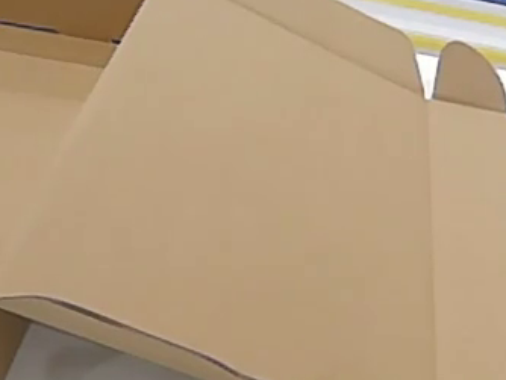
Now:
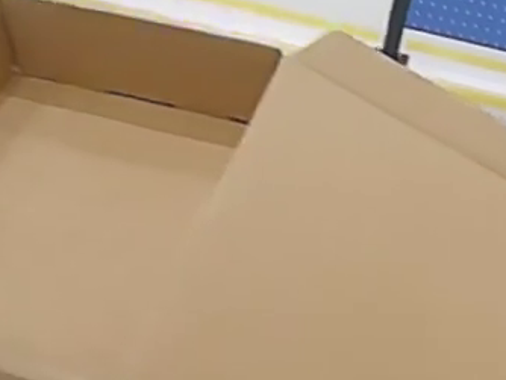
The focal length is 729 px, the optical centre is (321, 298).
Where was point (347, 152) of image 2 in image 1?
[233, 62]
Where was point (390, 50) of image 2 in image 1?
out of view
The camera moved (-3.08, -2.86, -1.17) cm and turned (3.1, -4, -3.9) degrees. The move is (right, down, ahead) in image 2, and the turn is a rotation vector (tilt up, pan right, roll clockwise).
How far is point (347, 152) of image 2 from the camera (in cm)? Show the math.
Match in image 1: (233, 62)
Lens distortion: small
Corrected for the turn = (233, 62) rotated by (-3.1, 4, 3.9) degrees = (300, 102)
Shift in y = 102 - 152 = -50 px
Pixels from centre = 102 - 298 = -196 px
Depth = (focal length * move down - pixels from centre * move ahead) / shift = (729 * (-2.86) - (-196) * (-1.17)) / (-50) = (-2084.94 - 229.32) / (-50) = -2314.26 / (-50) = 46.3 cm
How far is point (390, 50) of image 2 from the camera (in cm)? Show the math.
Match in image 1: out of view, so can't triangulate
Depth ≈ 249.6 cm
